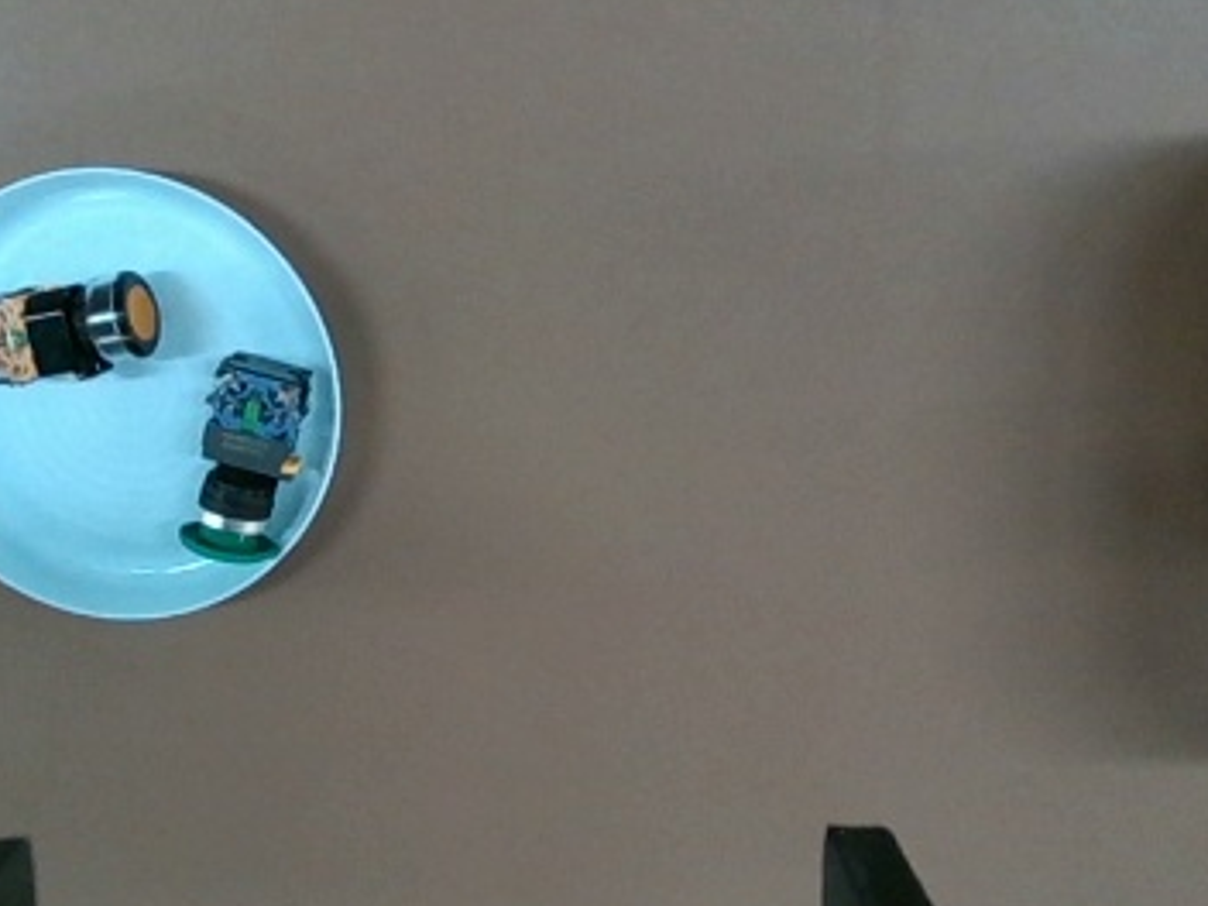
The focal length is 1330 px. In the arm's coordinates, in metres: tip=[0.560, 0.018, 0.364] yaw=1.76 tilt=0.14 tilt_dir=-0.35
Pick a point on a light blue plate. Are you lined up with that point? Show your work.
Light blue plate: at (56, 478)
Spot straight below the gripper: (564, 317)
Offset right in the picture ≈ -0.211 m
Offset up in the picture ≈ -0.066 m
Picture right, in the arm's axes = (cos(yaw), sin(yaw)) = (cos(1.76), sin(1.76)) = (-0.188, 0.982)
Picture up, in the arm's axes = (-sin(yaw), cos(yaw)) = (-0.982, -0.188)
Move = offset right * picture right + offset up * picture up = -0.211 * (-0.188, 0.982) + (-0.066) * (-0.982, -0.188) = (0.104, -0.195) m
New position = tip + move = (0.560, 0.018) + (0.104, -0.195) = (0.664, -0.177) m
Distance to move = sqrt(0.104^2 + (-0.195)^2) = 0.221 m
Lined up (within 0.02 m)? 0.221 >= 0.02, so no
